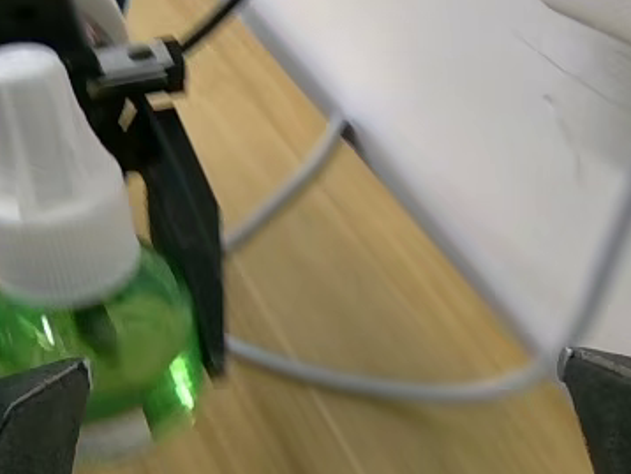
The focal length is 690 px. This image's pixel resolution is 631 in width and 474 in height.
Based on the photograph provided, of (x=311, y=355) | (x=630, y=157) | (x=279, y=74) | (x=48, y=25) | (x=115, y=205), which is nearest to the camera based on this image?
(x=115, y=205)

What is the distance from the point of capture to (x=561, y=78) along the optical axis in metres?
0.281

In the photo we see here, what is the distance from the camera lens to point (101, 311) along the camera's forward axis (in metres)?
0.129

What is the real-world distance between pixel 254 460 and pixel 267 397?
0.033 metres

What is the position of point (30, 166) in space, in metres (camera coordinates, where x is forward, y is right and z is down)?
(0.114, -0.048, -0.012)

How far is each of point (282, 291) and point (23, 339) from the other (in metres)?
0.242

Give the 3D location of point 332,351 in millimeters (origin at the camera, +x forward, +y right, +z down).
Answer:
(338, 8, 57)

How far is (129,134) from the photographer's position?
0.594ft

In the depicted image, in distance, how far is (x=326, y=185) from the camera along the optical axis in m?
0.420

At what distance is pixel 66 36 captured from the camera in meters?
0.169

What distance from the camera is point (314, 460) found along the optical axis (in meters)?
0.299

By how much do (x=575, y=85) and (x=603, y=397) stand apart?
20.7 cm

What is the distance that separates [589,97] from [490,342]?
0.127 m

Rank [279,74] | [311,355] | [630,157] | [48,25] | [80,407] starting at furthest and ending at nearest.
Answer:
[279,74], [311,355], [630,157], [48,25], [80,407]

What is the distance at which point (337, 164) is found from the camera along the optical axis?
43.2 centimetres

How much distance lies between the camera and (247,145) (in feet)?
1.476

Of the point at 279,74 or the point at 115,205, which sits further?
the point at 279,74

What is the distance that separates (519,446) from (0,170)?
0.839 ft

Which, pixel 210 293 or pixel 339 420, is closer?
pixel 210 293

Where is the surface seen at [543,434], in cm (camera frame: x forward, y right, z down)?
(30.5, 10.1, 8.8)

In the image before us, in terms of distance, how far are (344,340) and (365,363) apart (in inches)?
0.67

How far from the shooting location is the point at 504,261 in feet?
1.151

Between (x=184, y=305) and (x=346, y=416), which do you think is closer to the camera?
(x=184, y=305)
